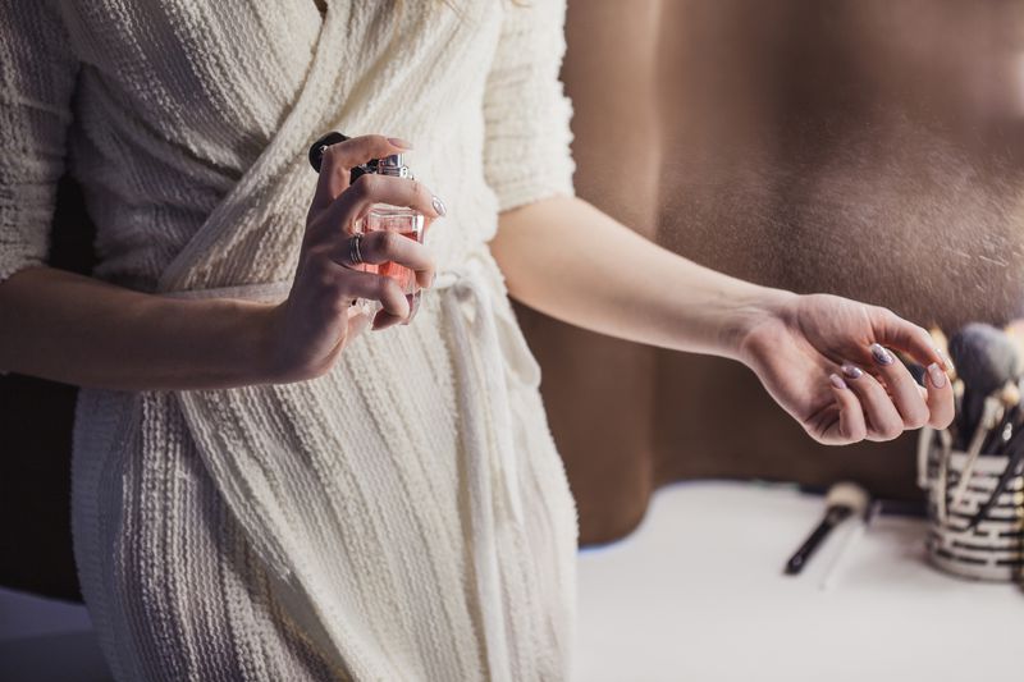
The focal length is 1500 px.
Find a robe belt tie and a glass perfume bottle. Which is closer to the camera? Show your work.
Robe belt tie: at (479, 419), depth ≈ 151.5 cm
Glass perfume bottle: at (394, 224), depth ≈ 126.3 cm
Depths: 126.3 < 151.5
Answer: glass perfume bottle
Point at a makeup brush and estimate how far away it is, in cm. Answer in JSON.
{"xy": [982, 433], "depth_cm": 146.5}
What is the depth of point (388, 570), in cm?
147.5
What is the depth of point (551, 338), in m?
1.76
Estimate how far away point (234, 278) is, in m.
1.45
